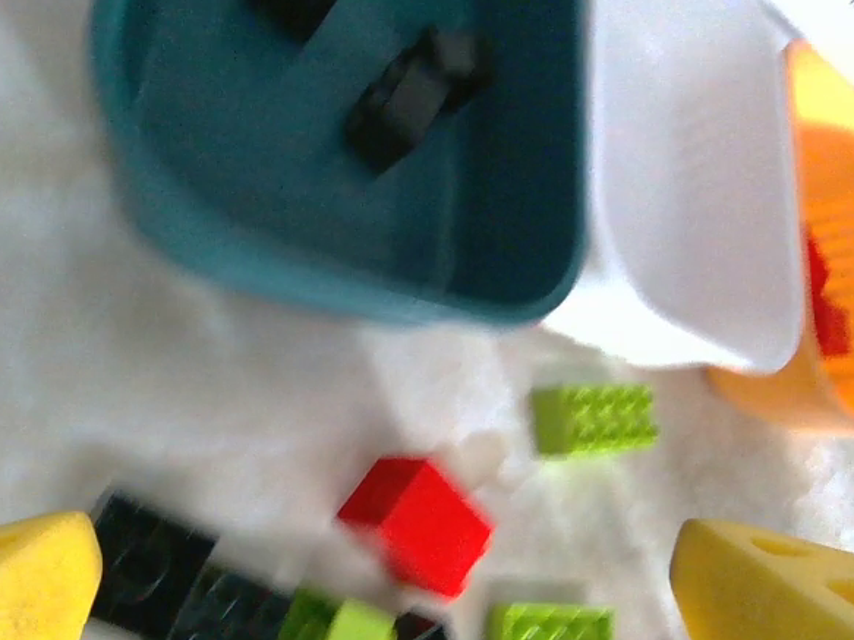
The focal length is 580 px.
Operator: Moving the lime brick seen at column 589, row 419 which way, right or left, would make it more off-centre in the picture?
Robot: Right
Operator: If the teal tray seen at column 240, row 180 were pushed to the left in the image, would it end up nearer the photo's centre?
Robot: No
